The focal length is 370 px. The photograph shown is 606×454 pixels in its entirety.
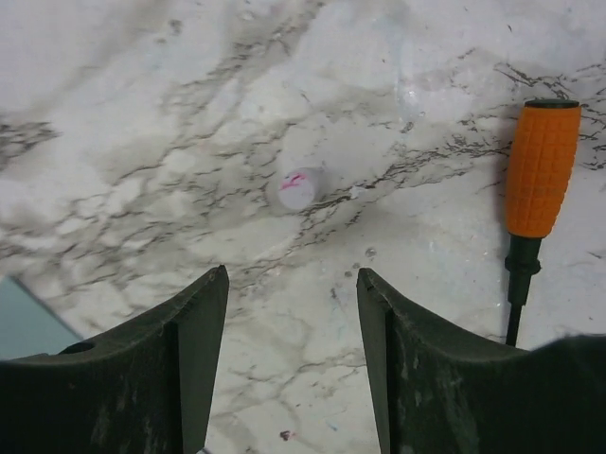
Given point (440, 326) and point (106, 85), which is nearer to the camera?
point (440, 326)

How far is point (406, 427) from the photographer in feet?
0.259

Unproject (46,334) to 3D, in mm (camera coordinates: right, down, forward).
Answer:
(-197, 80, 279)

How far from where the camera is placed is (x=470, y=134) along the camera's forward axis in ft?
0.631

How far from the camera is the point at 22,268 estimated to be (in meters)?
0.267

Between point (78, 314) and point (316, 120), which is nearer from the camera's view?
point (316, 120)

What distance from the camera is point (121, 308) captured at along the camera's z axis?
26.2cm

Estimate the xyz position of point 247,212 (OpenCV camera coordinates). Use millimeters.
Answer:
(-35, -11, 226)

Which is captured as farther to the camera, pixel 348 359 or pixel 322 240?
pixel 348 359

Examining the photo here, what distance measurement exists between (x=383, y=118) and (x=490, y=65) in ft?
0.185

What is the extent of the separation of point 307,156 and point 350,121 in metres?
0.031

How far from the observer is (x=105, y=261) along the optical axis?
0.253 metres

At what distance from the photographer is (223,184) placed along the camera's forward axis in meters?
0.223

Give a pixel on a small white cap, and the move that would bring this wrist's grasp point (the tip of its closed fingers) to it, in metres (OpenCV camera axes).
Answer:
[295,187], offset (0.001, -0.041, 0.046)

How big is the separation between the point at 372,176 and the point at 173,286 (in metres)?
0.149

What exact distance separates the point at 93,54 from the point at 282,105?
0.382 ft

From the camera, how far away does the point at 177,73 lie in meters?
0.209

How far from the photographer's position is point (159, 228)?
23.9 centimetres
